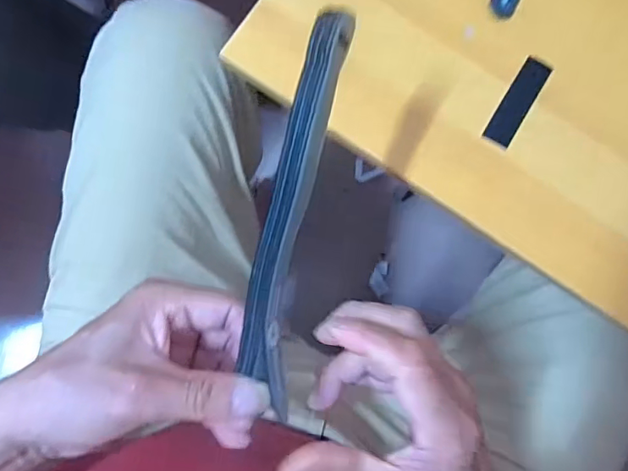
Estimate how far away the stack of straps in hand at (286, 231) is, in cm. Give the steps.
Endpoints: (343, 9), (273, 411)
Physical size ≈ 19.6 cm
Apparent size = √((343 - 273)² + (411 - 9)²) = 408 px
Focal length ≈ 520 px
Distance from the camera = focal length × physical size / apparent size = 520 × 19.6 / 408 = 25.0 cm
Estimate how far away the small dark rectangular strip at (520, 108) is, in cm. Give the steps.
Endpoints: (541, 61), (492, 143)
Physical size ≈ 6.5 cm
Apparent size = √((541 - 492)² + (143 - 61)²) = 96 px
Distance from the camera = focal length × physical size / apparent size = 520 × 6.5 / 96 = 35.2 cm
